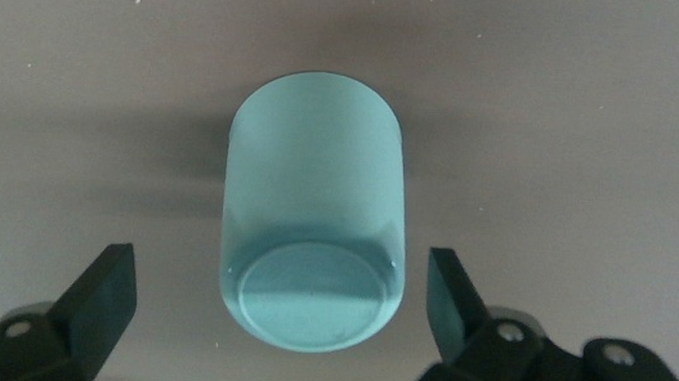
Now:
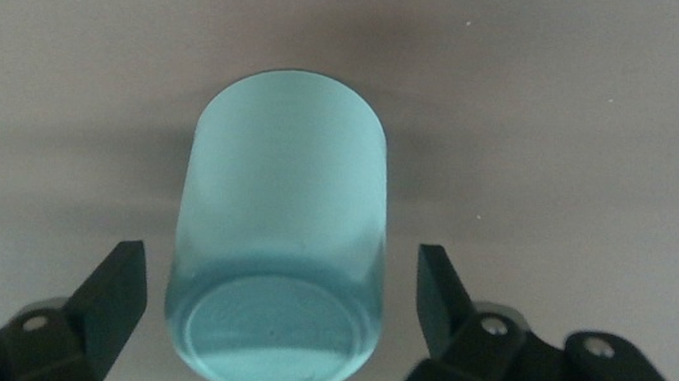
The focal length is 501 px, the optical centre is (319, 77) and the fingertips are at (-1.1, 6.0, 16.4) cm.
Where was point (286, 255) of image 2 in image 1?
[321, 231]
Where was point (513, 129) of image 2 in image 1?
[515, 130]
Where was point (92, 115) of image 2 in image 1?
[134, 105]
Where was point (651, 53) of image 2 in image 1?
[639, 67]
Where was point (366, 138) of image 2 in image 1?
[386, 135]
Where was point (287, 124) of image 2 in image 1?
[319, 120]
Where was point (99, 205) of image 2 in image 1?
[136, 186]
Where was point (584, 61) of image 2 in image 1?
[579, 71]
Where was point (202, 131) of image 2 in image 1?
[241, 126]
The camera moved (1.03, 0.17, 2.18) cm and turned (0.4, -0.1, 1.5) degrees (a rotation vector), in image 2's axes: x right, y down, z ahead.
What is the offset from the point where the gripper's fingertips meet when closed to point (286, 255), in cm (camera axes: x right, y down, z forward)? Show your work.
Same point in image 1: (321, 231)
Lens distortion: small
Without the rotation = (321, 231) rotated by (-0.4, 0.1, -1.5) degrees = (326, 235)
Parallax in x = 326 - 286 = 40 px
Pixels from centre = 326 - 319 = 7 px
Depth = (focal length * move right - pixels from centre * move ahead) / parallax = (501 * 1.03 - 7 * 2.18) / 40 = (516.03 - 15.26) / 40 = 500.77 / 40 = 12.5 cm
Right of the camera = (x - centre x) * depth / focal length = (286 - 319) * 12.5 / 501 = -0.8 cm
Down from the camera = (y - centre y) * depth / focal length = (255 - 77) * 12.5 / 501 = 4.4 cm
From the fingertips = (right, down, depth) - fingertips = (-0.8, 4.4, 12.5) - (-1.1, 6.0, 16.4) = (0.3, -1.6, -3.9) cm
Would closing now pinch that exact spot? no
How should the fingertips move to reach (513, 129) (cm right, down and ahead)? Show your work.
Same point in image 1: (515, 130)
Lens distortion: small
Without the rotation = (515, 130) rotated by (-0.4, 0.1, -1.5) degrees = (518, 128)
Parallax in x = 518 - 513 = 5 px, too small to triangulate
Depth ~ 19.2 cm
Right of the camera = (x - centre x) * depth / focal length = (513 - 319) * 19.2 / 501 = 7.4 cm
Down from the camera = (y - centre y) * depth / focal length = (129 - 77) * 19.2 / 501 = 2.0 cm
From the fingertips = (right, down, depth) - fingertips = (7.4, 2.0, 19.2) - (-1.1, 6.0, 16.4) = (8.5, -4.0, 2.8) cm
Would closing now pinch that exact spot? no
